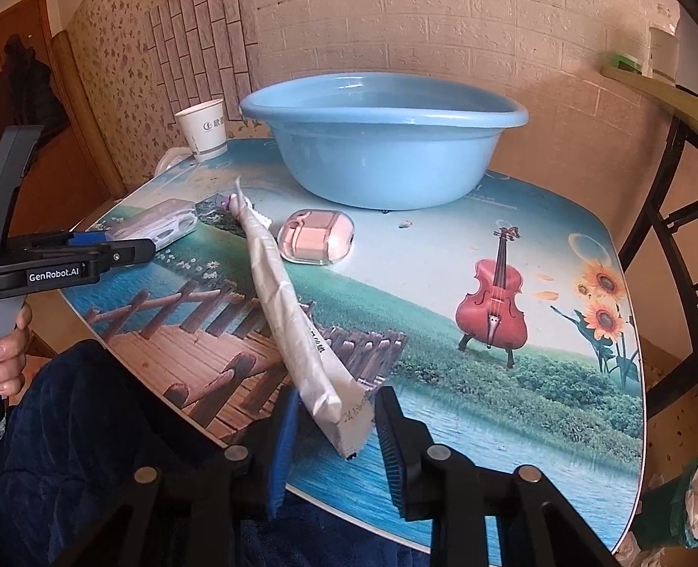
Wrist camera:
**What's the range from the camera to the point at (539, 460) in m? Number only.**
0.108

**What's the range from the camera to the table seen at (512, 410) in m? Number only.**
0.128

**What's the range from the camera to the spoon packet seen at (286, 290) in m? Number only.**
0.147

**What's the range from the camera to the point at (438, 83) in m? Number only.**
0.309

